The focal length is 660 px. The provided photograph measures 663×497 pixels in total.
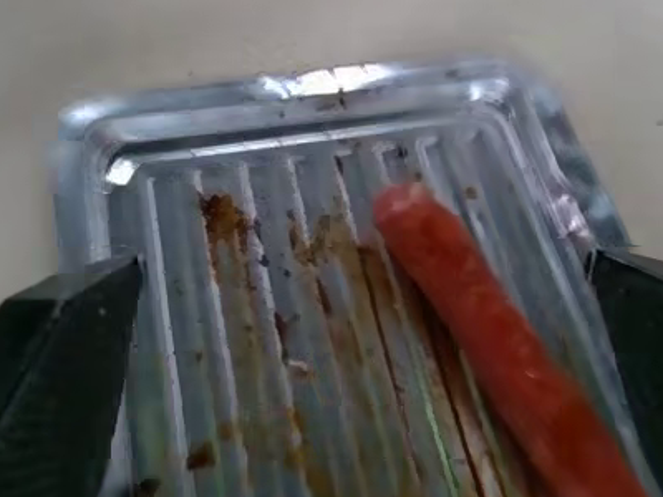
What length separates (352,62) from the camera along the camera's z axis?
20.0cm

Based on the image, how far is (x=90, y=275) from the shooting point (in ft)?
0.283

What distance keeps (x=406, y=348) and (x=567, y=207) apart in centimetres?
6.1

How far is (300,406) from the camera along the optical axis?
0.152 meters

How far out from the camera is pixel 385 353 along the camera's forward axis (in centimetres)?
16.0

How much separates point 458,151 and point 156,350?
3.89 inches

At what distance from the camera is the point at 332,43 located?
202 mm

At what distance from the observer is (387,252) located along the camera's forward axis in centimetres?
17.1

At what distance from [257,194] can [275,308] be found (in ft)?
0.107

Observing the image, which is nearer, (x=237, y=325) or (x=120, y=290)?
(x=120, y=290)

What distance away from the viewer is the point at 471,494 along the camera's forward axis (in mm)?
147

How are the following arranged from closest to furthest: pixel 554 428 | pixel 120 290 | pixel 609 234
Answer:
pixel 120 290, pixel 554 428, pixel 609 234

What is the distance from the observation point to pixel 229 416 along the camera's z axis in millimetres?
149

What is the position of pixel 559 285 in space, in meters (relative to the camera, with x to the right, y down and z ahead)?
(0.060, 0.010, 0.170)

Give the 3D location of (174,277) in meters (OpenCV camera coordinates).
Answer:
(-0.038, 0.007, 0.161)

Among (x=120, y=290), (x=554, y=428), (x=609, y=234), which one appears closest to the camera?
(x=120, y=290)

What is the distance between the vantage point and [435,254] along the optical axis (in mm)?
160

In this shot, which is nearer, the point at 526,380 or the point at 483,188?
the point at 526,380

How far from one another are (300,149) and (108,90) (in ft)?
0.189

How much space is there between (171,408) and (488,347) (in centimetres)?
7.3

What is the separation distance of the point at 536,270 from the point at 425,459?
0.190 ft

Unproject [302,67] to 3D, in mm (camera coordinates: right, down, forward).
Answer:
(-9, -55, 197)

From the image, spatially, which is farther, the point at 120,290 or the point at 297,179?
the point at 297,179
